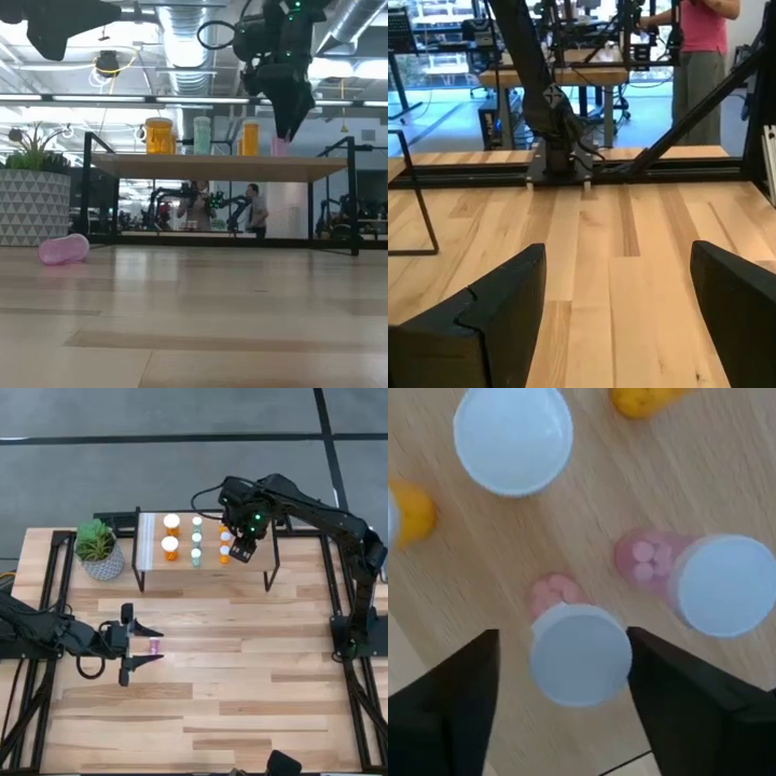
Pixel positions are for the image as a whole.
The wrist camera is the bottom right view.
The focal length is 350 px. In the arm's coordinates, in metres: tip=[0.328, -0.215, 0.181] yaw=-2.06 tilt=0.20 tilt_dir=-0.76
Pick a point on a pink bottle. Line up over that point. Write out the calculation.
Pink bottle: pixel (580, 655)
Spot straight below the gripper: (565, 642)
Error right in the picture ≈ 0.000 m
Error up in the picture ≈ 0.004 m
Picture right, in the arm's axes = (cos(yaw), sin(yaw)) = (cos(-2.06), sin(-2.06)) = (-0.470, -0.883)
Picture up, in the arm's axes = (-sin(yaw), cos(yaw)) = (0.883, -0.470)
Move = error right × picture right + error up × picture up = 0.000 × (-0.470, -0.883) + 0.004 × (0.883, -0.470) = (0.004, -0.002) m
Goal = tip + move = (0.328, -0.215) + (0.004, -0.002) = (0.332, -0.217) m
Length of the move = √(0.004² + (-0.002)²) = 0.004 m
Lined up before the move (within 0.02 m)? 0.004 < 0.02, so yes
